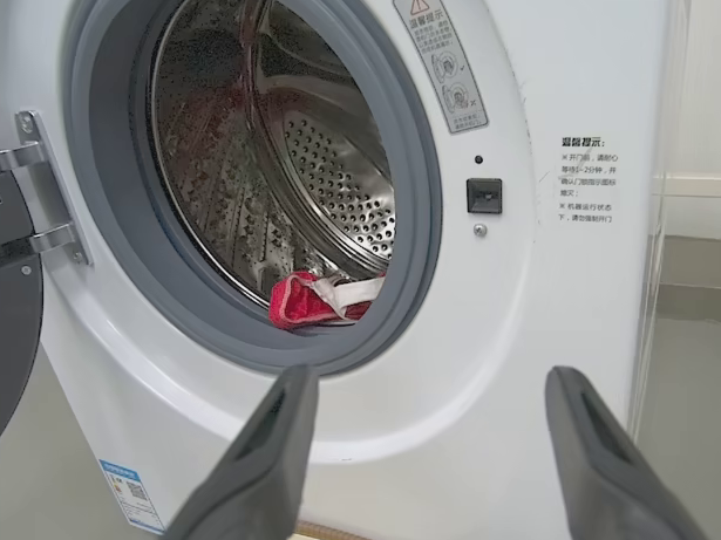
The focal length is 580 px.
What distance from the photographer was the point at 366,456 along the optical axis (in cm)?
48.5

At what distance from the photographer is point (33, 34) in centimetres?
50.1

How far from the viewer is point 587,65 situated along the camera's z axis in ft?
0.96

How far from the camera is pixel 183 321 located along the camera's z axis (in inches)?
21.92

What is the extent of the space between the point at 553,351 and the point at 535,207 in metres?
0.10

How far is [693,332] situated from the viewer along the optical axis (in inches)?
42.11

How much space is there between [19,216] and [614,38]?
0.50 metres

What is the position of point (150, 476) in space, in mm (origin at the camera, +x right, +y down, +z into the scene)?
(-246, 242, 672)

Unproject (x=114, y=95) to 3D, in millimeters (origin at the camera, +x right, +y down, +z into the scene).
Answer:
(-207, -146, 523)

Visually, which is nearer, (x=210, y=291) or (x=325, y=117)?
(x=210, y=291)

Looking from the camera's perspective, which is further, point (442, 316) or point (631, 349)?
point (442, 316)

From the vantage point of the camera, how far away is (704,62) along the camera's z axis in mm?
1148

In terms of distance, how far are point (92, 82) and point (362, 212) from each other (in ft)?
1.45

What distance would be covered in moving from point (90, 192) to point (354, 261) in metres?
0.42

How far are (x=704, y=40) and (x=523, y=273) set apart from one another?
1.07 metres

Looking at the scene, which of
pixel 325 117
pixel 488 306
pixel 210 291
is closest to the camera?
pixel 488 306

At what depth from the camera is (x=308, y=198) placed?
35.64 inches

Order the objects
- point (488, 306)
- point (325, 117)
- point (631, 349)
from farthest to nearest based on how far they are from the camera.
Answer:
point (325, 117)
point (488, 306)
point (631, 349)

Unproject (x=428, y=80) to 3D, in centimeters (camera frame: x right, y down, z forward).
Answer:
(4.1, -11.3, 35.7)

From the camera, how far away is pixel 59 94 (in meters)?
0.52

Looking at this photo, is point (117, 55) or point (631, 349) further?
point (117, 55)

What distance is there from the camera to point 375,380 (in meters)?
0.47

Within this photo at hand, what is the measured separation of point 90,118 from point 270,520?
0.50 metres
